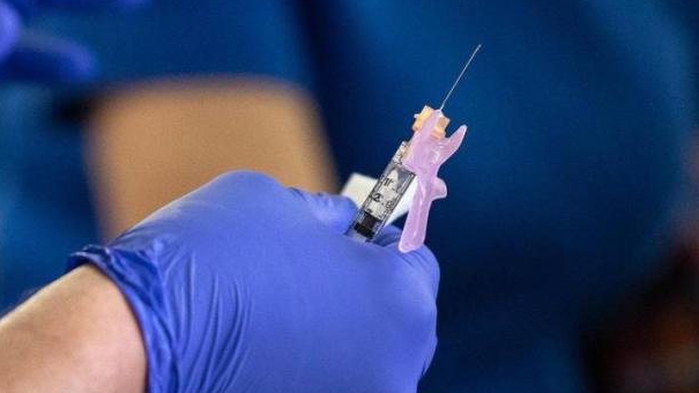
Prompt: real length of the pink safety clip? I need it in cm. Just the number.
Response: 4.5

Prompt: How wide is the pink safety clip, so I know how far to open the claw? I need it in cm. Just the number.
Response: 1.4

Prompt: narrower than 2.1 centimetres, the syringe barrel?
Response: Yes.

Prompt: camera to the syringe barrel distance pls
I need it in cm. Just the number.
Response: 61.7

